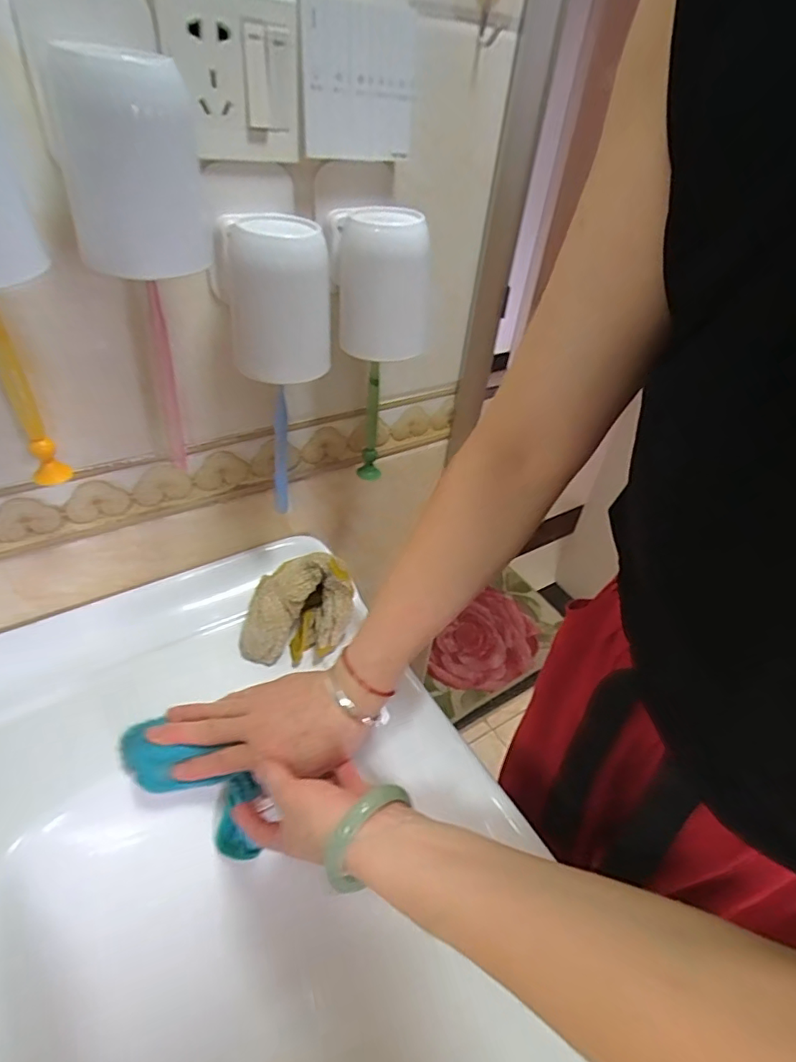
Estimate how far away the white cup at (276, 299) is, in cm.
40.3
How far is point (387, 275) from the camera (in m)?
0.400
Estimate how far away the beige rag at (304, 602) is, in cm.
52.4
